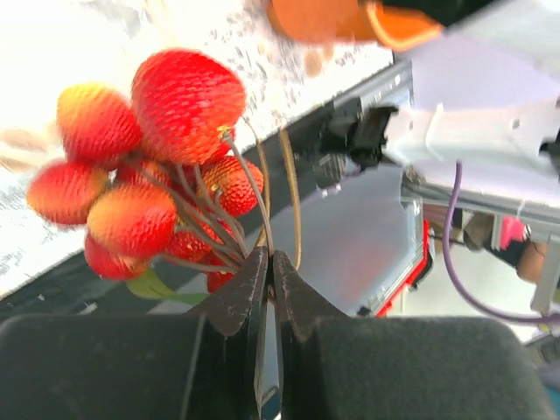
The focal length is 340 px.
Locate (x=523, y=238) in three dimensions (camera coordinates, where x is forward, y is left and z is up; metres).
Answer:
(1.366, -1.009, -0.101)

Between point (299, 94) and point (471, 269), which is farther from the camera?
point (471, 269)

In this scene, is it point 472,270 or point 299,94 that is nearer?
point 299,94

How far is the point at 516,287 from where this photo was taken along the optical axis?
2.386 m

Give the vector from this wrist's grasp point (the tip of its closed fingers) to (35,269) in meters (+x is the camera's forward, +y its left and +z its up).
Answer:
(0.191, 0.237, -0.039)

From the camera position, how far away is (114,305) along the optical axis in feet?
1.334

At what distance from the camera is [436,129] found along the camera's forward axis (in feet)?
1.314

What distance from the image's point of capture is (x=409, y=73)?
0.726 m

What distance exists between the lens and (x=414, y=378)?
0.030 meters

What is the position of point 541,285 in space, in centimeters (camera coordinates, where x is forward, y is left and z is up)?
(70.5, -55.8, -15.1)

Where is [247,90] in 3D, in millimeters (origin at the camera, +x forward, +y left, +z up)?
(462, 35, 165)

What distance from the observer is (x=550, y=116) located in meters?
0.312

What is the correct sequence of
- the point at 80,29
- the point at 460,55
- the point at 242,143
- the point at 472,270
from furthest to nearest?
the point at 472,270 > the point at 460,55 > the point at 242,143 > the point at 80,29

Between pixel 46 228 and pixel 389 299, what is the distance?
2.776 feet

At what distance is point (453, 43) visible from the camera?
0.638 metres

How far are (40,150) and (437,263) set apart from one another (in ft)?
9.594

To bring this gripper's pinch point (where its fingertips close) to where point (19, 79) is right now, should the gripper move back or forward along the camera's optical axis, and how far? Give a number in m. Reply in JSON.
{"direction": "forward", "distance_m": 0.148}

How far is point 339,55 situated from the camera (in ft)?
1.864

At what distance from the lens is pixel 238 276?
10.6cm

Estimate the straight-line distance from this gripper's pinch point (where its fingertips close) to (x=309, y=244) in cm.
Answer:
49.4

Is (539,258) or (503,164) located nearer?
(503,164)

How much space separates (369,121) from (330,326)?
0.491 meters

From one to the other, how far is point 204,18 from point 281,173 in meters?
0.239

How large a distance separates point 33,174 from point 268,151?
11.69 inches

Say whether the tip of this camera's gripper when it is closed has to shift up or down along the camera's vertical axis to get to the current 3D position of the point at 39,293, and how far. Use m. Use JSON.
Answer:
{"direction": "down", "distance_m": 0.065}

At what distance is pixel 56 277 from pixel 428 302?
2.687m

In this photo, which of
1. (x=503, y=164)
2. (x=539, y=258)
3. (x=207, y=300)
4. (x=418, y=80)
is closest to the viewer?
(x=207, y=300)
